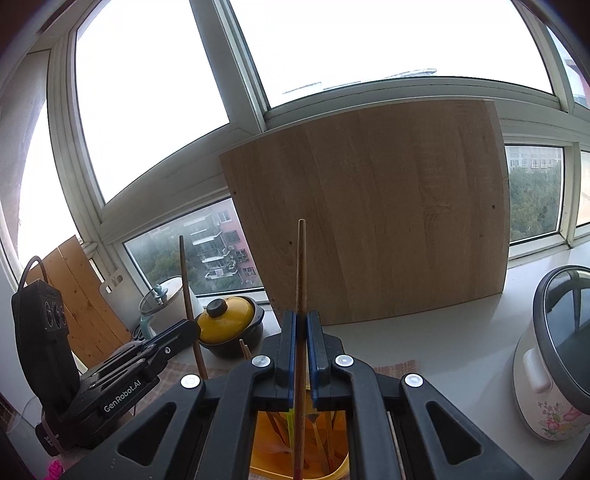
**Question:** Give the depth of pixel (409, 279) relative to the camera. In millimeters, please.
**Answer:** Around 406 mm.

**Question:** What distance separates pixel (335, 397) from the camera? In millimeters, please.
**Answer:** Around 65 mm.

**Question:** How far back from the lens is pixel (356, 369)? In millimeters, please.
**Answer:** Around 73 mm.

